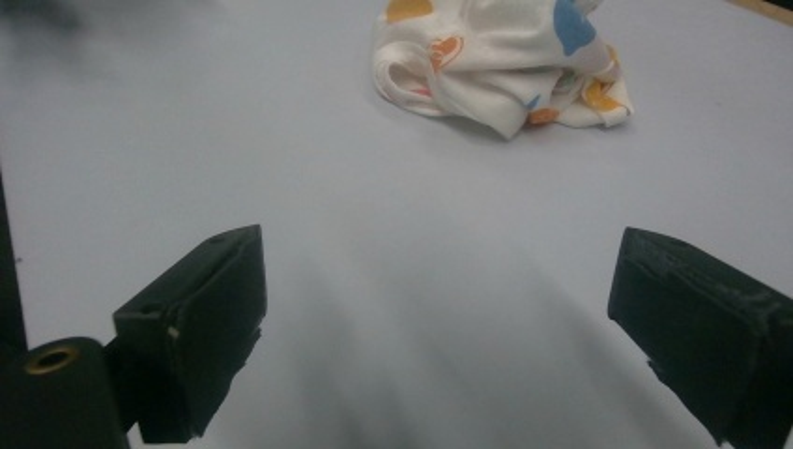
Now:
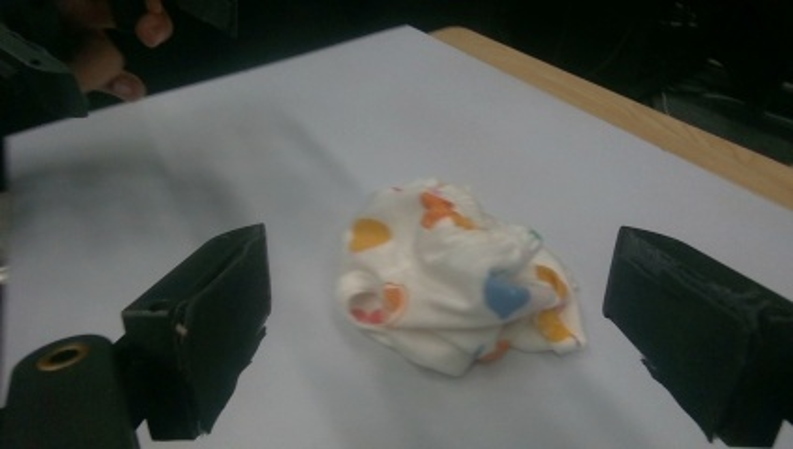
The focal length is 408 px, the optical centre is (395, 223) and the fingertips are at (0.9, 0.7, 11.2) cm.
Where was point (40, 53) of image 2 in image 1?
out of view
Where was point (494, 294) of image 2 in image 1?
[564, 17]
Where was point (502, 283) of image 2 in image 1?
[573, 4]
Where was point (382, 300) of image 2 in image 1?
[429, 57]
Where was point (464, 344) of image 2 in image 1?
[521, 92]
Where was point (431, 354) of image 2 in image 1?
[484, 105]
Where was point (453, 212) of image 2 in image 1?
out of view
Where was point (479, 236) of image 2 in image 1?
out of view
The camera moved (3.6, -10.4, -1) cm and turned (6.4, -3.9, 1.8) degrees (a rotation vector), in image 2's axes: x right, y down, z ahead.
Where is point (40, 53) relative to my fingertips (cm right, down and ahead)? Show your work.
Match in image 1: out of view, so can't triangulate
Estimated depth ~ 15.8 cm
Right of the camera ~ -13.9 cm
Down from the camera ~ -6.7 cm
Offset = (right, down, depth) - fingertips = (-13.9, -6.7, 15.8) - (0.9, 0.7, 11.2) = (-14.8, -7.4, 4.6) cm
Between the fingers? no
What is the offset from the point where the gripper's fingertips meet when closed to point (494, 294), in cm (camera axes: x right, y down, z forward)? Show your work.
Match in image 1: (564, 17)
Lens distortion: small
Without the rotation = (564, 17) rotated by (-6.4, 3.9, -1.8) degrees = (582, 61)
Shift in y = 61 - 294 = -233 px
Pixels from centre = 61 - 223 = -162 px
Depth = (focal length * move down - pixels from centre * move ahead) / shift = (408 * (-10.4) - (-162) * (-1)) / (-233) = (-4243.2 - 162) / (-233) = -4405.2 / (-233) = 18.9 cm
Right of the camera = (x - centre x) * depth / focal length = (494 - 395) * 18.9 / 408 = 4.6 cm
Down from the camera = (y - centre y) * depth / focal length = (294 - 223) * 18.9 / 408 = 3.3 cm
Offset = (right, down, depth) - fingertips = (4.6, 3.3, 18.9) - (0.9, 0.7, 11.2) = (3.7, 2.6, 7.7) cm
Between the fingers? no
